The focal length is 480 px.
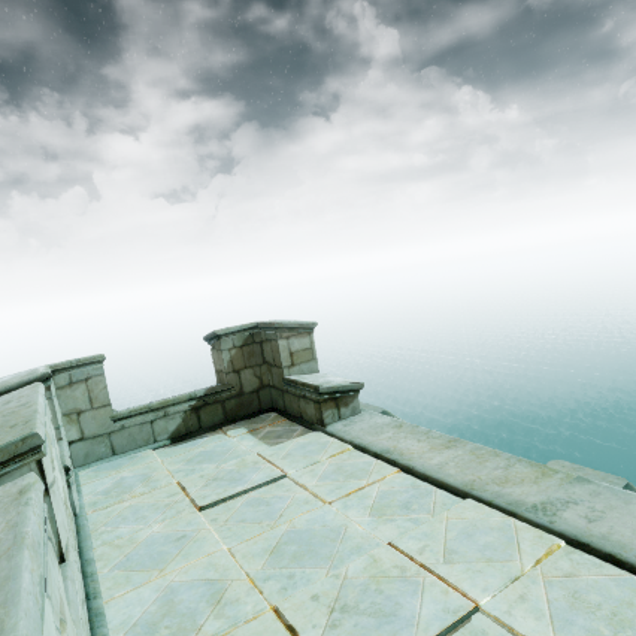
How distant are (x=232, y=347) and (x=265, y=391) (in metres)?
0.87

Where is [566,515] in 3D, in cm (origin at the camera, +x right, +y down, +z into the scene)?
(177, 142, 327)

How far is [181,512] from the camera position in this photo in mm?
4564

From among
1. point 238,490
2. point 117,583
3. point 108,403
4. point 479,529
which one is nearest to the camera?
point 479,529

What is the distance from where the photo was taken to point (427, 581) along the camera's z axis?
2.94 metres

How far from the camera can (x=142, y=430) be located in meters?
6.58

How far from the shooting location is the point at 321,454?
17.4 feet

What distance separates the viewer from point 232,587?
10.8ft

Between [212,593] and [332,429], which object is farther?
[332,429]

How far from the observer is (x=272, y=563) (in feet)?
11.5

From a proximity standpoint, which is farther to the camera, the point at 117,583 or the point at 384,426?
the point at 384,426

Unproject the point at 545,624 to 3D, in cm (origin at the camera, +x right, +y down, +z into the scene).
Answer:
(122, 165, 246)

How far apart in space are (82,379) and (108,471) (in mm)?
1181

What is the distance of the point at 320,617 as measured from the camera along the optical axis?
283 cm

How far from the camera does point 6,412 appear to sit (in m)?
3.62

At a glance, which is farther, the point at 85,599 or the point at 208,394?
the point at 208,394

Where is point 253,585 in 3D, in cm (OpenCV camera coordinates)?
(-43, 182, 326)

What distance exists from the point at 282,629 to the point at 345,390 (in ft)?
11.5

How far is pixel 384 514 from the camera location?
3889mm

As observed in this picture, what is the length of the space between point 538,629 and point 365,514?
169 cm

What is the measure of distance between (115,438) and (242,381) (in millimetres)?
1817

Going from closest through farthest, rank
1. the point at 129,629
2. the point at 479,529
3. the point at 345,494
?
the point at 129,629 → the point at 479,529 → the point at 345,494

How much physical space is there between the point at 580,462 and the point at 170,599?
76.9m
